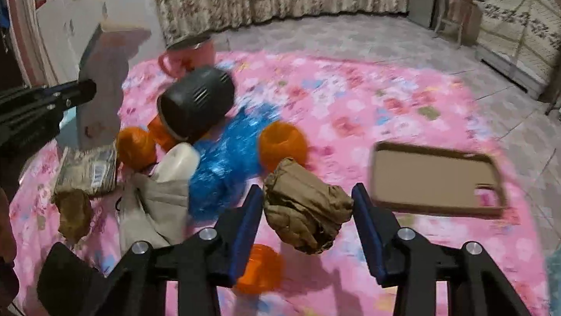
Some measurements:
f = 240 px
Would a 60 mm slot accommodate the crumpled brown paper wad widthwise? yes
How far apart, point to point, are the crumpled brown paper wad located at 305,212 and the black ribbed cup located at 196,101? 167 mm
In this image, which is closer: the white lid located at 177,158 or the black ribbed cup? the white lid
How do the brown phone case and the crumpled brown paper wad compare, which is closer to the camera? the crumpled brown paper wad
